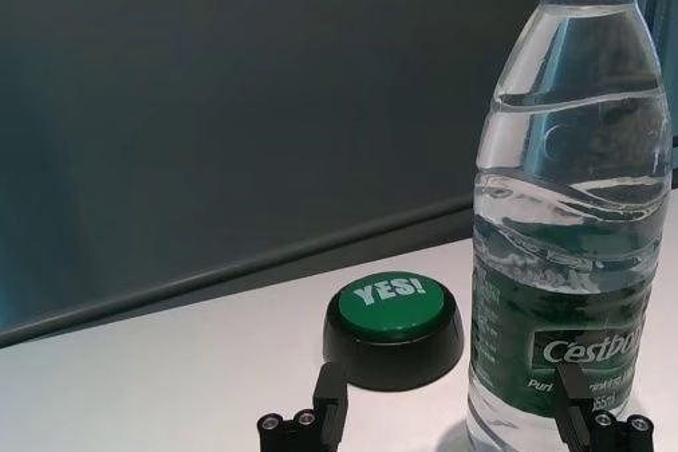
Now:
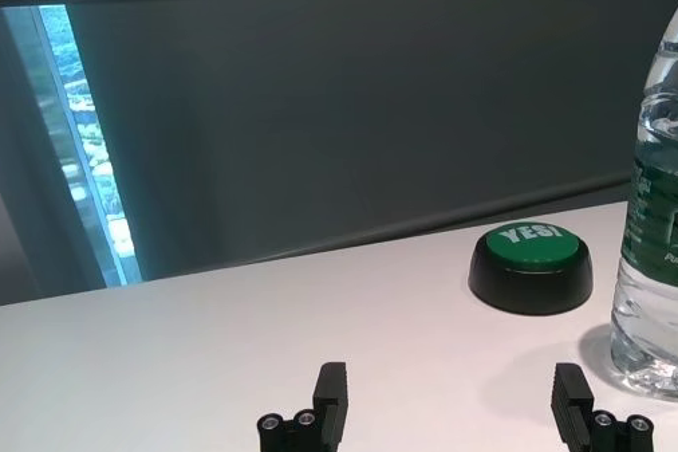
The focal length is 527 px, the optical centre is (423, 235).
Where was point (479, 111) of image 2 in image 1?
[371, 121]
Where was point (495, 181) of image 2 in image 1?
[394, 194]
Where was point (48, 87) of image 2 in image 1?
out of view
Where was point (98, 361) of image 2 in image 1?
out of view
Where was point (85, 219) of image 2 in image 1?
out of view
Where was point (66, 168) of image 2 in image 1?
out of view
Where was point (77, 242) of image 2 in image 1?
out of view
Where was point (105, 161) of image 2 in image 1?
out of view
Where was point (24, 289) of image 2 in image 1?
out of view
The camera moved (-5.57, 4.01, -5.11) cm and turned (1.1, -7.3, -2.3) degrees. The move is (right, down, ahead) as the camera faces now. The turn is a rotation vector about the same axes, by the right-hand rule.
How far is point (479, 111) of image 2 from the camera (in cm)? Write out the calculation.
Match in image 1: (371, 121)
Lens distortion: small
With the camera's turn undone = (371, 121) rotated by (-1.1, 7.3, 2.3) degrees = (443, 131)
Shift in x = 443 - 479 = -36 px
Pixels from centre = 443 - 423 = 20 px
Depth = (focal length · move right - pixels from centre · move ahead) / shift = (527 · (-5.57) - 20 · (-5.11)) / (-36) = (-2935.39 - (-102.2)) / (-36) = -2833.19 / (-36) = 78.7 cm
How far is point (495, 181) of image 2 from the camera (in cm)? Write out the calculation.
Match in image 1: (394, 194)
Lens distortion: small
With the camera's turn undone = (394, 194) rotated by (-1.1, 7.3, 2.3) degrees = (463, 204)
Shift in x = 463 - 495 = -32 px
Pixels from centre = 463 - 423 = 40 px
Depth = (focal length · move right - pixels from centre · move ahead) / shift = (527 · (-5.57) - 40 · (-5.11)) / (-32) = (-2935.39 - (-204.4)) / (-32) = -2730.99 / (-32) = 85.3 cm
